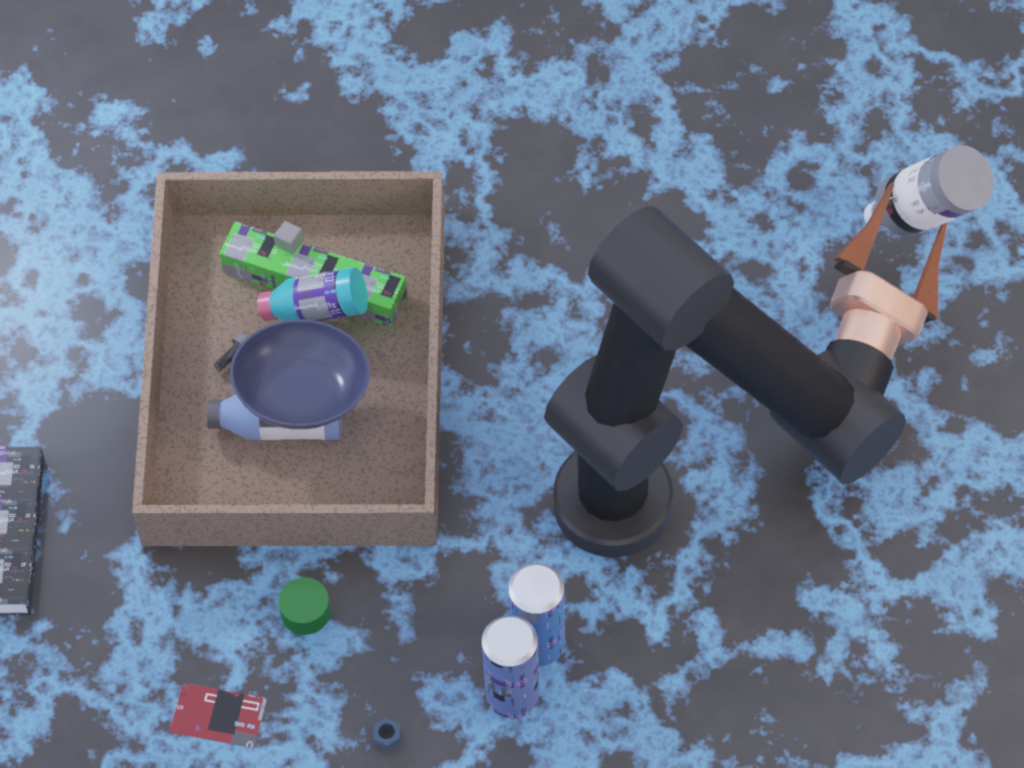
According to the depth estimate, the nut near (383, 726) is 3.31 m from the camera.
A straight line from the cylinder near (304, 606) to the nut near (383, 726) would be 0.15 m long.
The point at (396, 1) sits 3.73 m from the camera.
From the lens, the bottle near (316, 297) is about 3.46 m away.
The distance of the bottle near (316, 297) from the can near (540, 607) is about 0.45 m.
